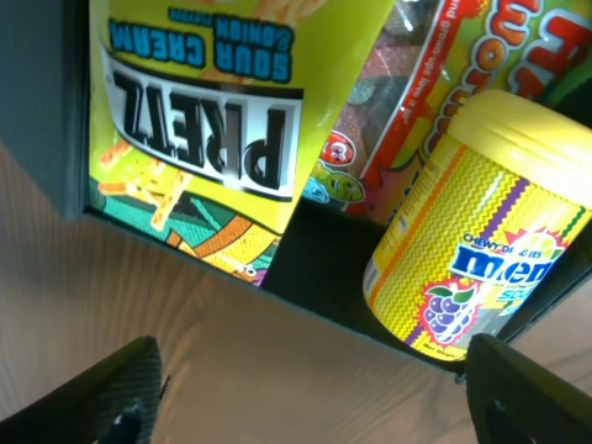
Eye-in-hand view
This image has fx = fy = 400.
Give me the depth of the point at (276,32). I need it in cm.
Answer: Maybe 10.1 centimetres.
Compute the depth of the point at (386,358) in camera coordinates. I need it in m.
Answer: Roughly 0.298 metres.
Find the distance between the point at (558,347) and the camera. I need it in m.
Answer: About 0.252 metres.
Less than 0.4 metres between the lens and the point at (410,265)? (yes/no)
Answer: yes
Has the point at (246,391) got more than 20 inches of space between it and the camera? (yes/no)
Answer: no
